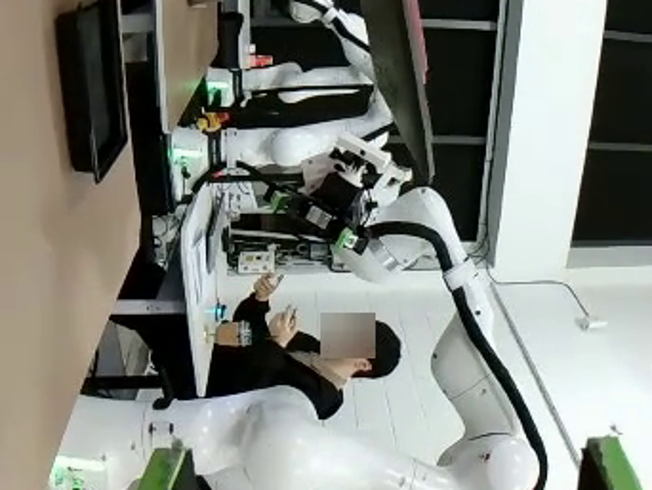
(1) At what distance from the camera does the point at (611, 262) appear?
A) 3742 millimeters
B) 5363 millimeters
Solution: B
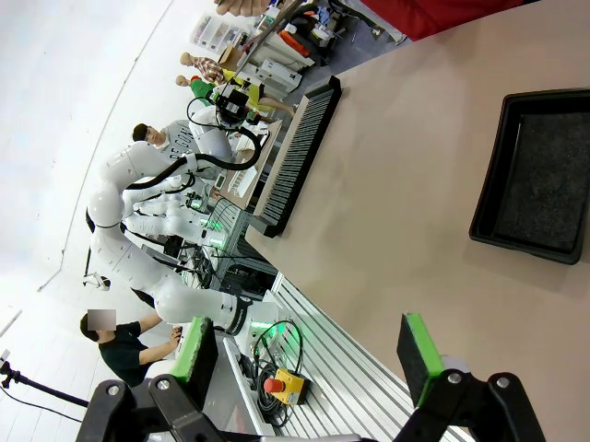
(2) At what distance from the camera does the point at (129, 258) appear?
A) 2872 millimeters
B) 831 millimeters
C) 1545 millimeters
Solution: B
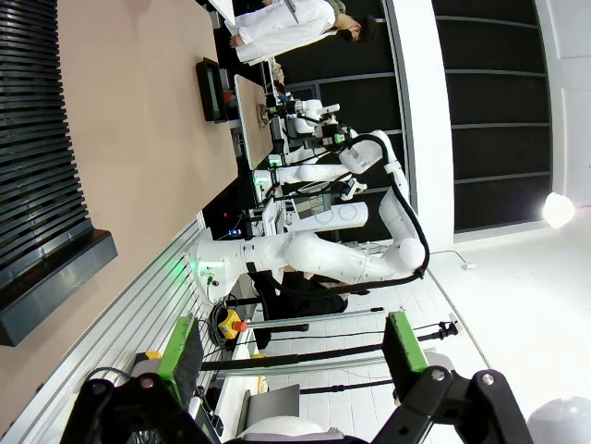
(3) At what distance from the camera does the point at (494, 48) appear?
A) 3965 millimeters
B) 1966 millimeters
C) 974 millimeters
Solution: A
